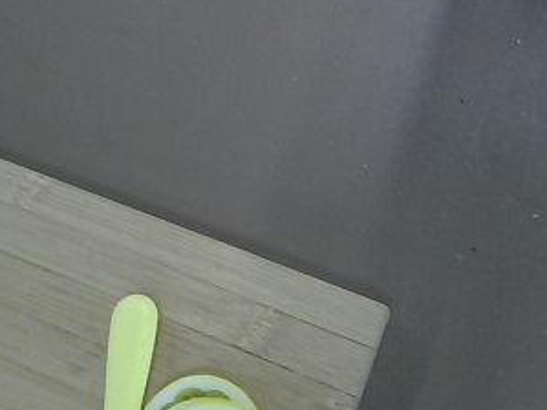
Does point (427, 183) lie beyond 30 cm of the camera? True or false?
true
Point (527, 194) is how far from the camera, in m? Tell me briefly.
Point (527, 194) is at a depth of 0.404 m.
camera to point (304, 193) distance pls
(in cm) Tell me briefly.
Seen from the camera, point (304, 193) lies at a depth of 42.0 cm.
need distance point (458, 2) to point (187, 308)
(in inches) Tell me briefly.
The distance from point (458, 2) to point (187, 308) is 8.2 in.
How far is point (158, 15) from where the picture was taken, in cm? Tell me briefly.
Point (158, 15) is at a depth of 45.5 cm.
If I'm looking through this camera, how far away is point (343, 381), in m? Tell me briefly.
Seen from the camera, point (343, 381) lies at a depth of 0.380 m.
